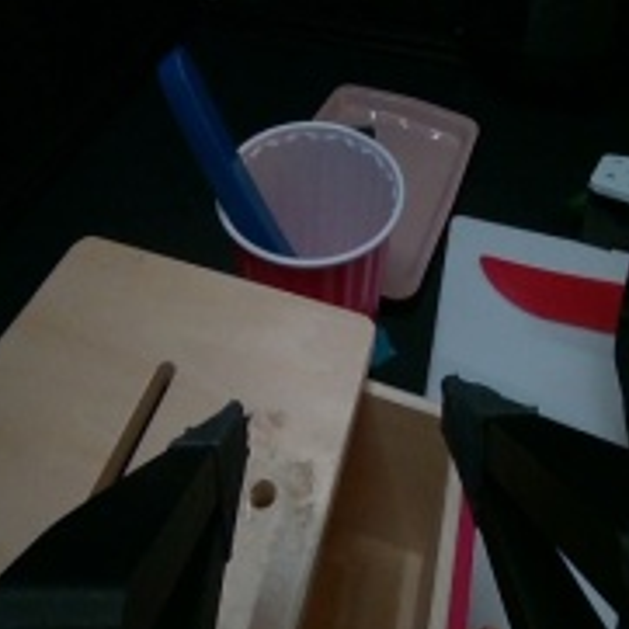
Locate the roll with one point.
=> I'd need a view that shows the roll, and this one doesn't.
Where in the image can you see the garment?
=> I don't see the garment anywhere in the frame.
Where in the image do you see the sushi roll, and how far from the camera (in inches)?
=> I can't find the sushi roll in this picture.
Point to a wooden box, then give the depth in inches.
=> (71, 377), 7.7 in
